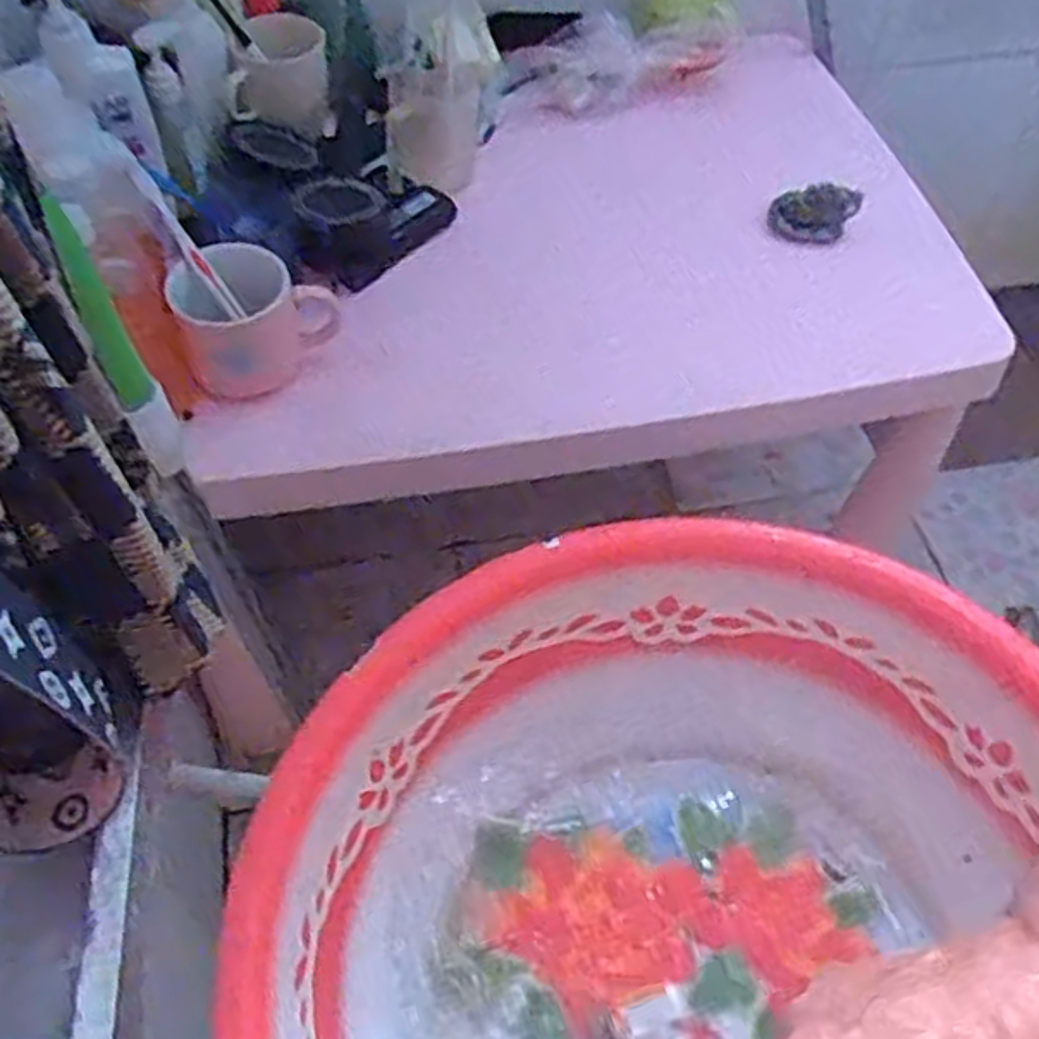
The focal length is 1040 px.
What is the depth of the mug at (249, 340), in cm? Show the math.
Endpoints: (166, 302), (340, 303)
True span ≈ 13.8 cm
Apparent span = √((340 - 166)² + (303 - 302)²) = 174 px
Distance = focal length · true span / apparent span = 1040 · 13.8 / 174 = 82.5 cm
